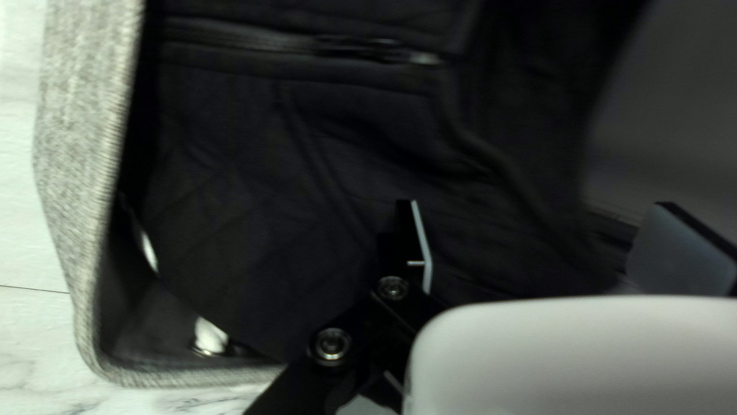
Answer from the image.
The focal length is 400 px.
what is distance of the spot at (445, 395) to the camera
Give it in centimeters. 6.5 centimeters.
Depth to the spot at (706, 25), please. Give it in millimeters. Depth: 345 millimeters.
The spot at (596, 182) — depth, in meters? It's 0.398 meters away.
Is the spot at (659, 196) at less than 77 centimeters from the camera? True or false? true
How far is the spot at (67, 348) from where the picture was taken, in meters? Somewhere near 0.268 meters.
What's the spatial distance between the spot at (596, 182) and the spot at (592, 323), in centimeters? Close to 37.9 centimeters.
